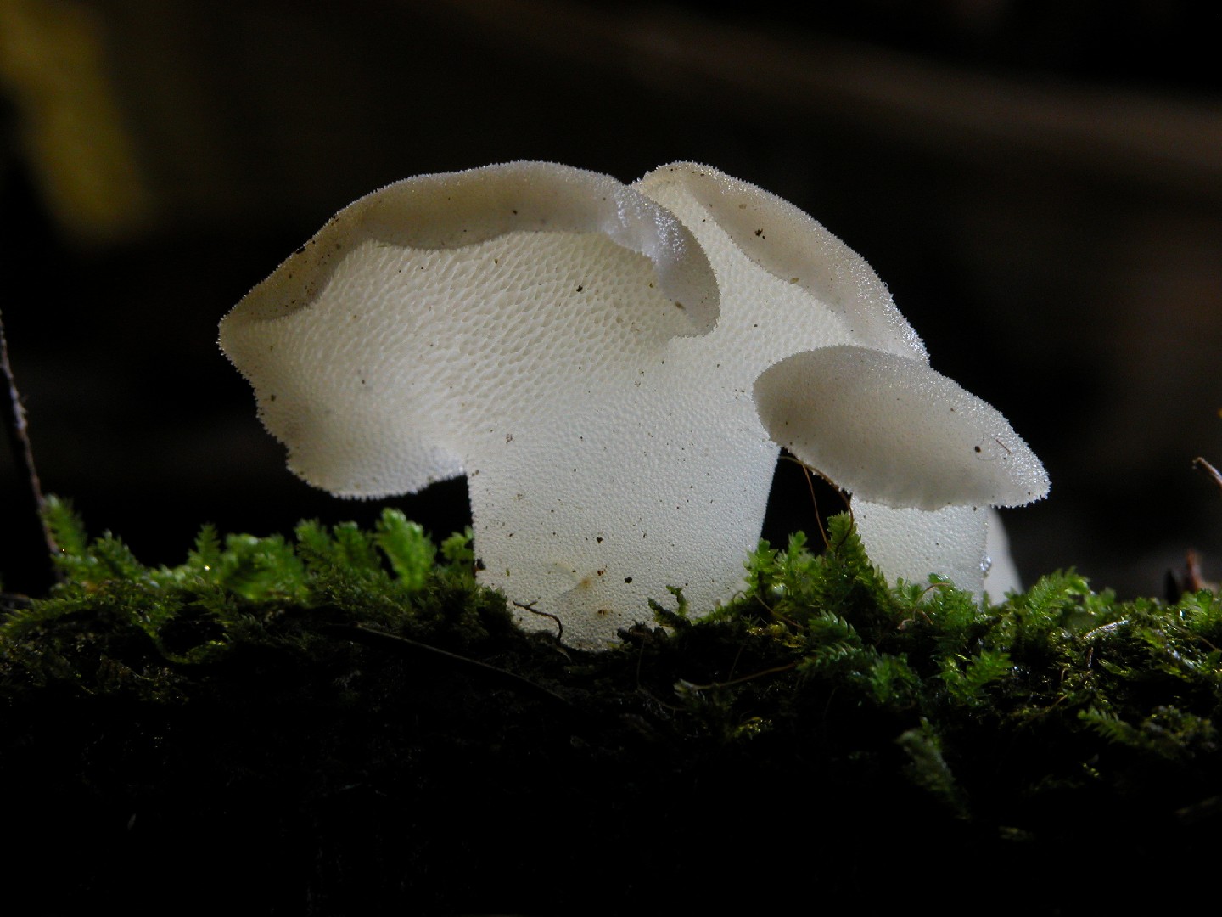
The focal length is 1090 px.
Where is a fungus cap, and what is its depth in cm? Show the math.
Pixel: (458, 317)
Endpoints: (257, 394), (686, 233)
Apparent size = √((686 - 257)² + (394 - 233)²) = 458 px
True size ≈ 3.4 cm
Distance from the camera = focal length · true size / apparent size = 1090 · 3.4 / 458 = 8.1 cm
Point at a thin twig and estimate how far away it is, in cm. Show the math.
Pixel: (453, 658)
Endpoints: (333, 627), (571, 705)
Apparent size = √((571 - 333)² + (705 - 627)²) = 250 px
True size ≈ 1.7 cm
Distance from the camera = focal length · true size / apparent size = 1090 · 1.7 / 250 = 7.4 cm
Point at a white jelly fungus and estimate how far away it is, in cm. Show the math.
Pixel: (617, 383)
Endpoints: (227, 316), (1039, 469)
Apparent size = √((1039 - 227)² + (469 - 316)²) = 826 px
True size ≈ 6.3 cm
Distance from the camera = focal length · true size / apparent size = 1090 · 6.3 / 826 = 8.3 cm
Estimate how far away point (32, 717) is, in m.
0.074
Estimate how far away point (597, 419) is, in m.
0.084
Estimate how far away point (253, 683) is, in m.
0.074
